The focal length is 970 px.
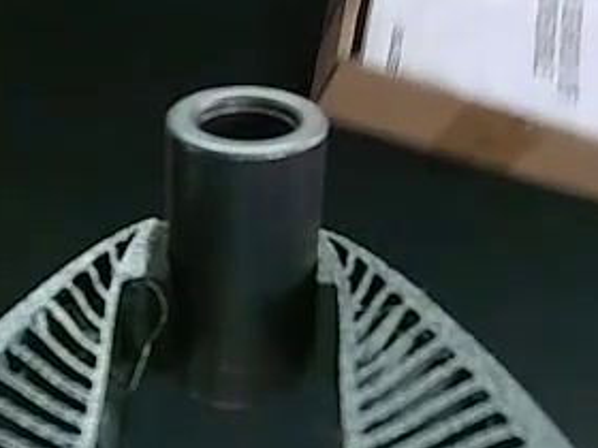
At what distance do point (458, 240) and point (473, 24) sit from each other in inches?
4.09

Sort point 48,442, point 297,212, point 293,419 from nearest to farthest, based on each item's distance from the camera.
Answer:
point 48,442 → point 297,212 → point 293,419

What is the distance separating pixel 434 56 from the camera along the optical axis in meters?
0.45

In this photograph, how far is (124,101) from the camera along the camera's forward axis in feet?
1.43

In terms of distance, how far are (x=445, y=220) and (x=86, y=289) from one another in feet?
1.15

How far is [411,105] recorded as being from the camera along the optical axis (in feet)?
1.45

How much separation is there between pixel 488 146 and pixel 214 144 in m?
0.36

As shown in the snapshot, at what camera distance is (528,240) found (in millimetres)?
465

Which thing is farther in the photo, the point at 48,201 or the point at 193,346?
the point at 48,201

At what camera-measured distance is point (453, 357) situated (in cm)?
10.9

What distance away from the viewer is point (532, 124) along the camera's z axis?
446mm

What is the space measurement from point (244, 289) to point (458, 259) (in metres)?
0.34

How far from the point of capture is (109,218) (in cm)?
41.2

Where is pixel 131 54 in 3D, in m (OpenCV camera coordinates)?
(-0.079, -0.079, 0.448)

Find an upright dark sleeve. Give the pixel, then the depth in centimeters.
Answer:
(242,167), 11.5 centimeters

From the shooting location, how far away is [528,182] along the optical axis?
0.48 m

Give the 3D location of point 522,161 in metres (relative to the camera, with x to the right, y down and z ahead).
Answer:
(0.107, -0.030, 0.469)

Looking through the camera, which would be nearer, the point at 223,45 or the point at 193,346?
the point at 193,346
